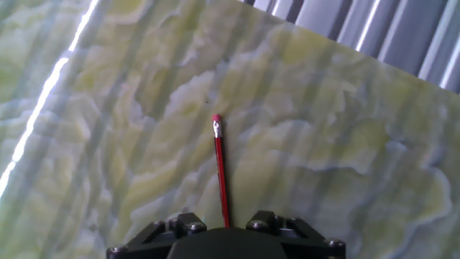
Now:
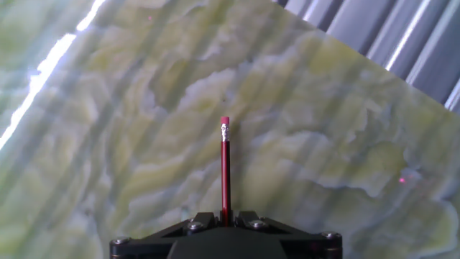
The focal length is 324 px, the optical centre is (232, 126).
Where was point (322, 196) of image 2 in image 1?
[313, 179]
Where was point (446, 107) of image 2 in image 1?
[420, 78]
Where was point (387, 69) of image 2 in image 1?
[357, 50]
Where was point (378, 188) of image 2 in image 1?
[366, 164]
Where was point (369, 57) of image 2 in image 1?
[338, 41]
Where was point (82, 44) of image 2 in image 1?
[68, 67]
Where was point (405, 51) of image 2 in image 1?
[372, 30]
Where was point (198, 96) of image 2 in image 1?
[182, 101]
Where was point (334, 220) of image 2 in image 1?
[328, 202]
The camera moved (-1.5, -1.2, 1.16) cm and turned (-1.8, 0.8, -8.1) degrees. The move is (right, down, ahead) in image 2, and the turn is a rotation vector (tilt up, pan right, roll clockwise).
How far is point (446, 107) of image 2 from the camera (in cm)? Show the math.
In image 1: (420, 78)
Lens distortion: small
Without the rotation = (420, 78) rotated by (1.8, -0.8, 8.1) degrees = (420, 95)
Parallax in x = 420 - 446 = -26 px
Pixels from centre = 420 - 232 = 188 px
Depth = (focal length * move right - pixels from centre * move ahead) / parallax = (324 * (-1.5) - 188 * 1.16) / (-26) = (-486 - 218.08) / (-26) = -704.08 / (-26) = 27.1 cm
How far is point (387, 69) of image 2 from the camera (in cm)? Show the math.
In image 1: (357, 50)
Lens distortion: small
Without the rotation = (357, 50) rotated by (1.8, -0.8, 8.1) degrees = (363, 58)
Parallax in x = 363 - 387 = -24 px
Pixels from centre = 363 - 232 = 131 px
Depth = (focal length * move right - pixels from centre * move ahead) / parallax = (324 * (-1.5) - 131 * 1.16) / (-24) = (-486 - 151.96) / (-24) = -637.96 / (-24) = 26.6 cm
